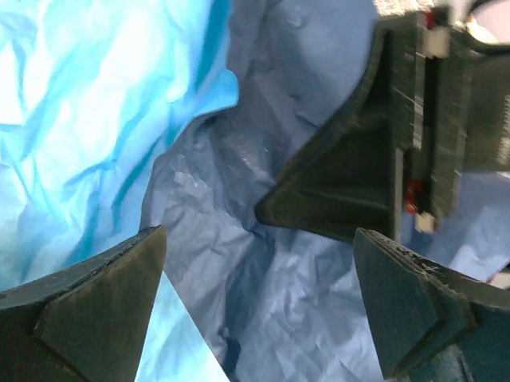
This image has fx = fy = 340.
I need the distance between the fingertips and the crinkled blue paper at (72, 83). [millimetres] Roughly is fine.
101 mm
